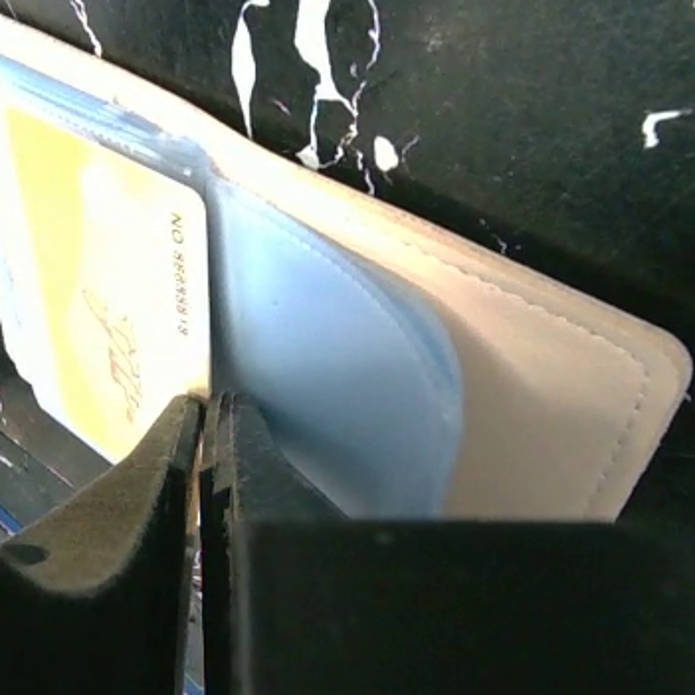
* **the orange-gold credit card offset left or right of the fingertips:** 0.016 meters left
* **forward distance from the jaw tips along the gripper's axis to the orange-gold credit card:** 0.023 meters
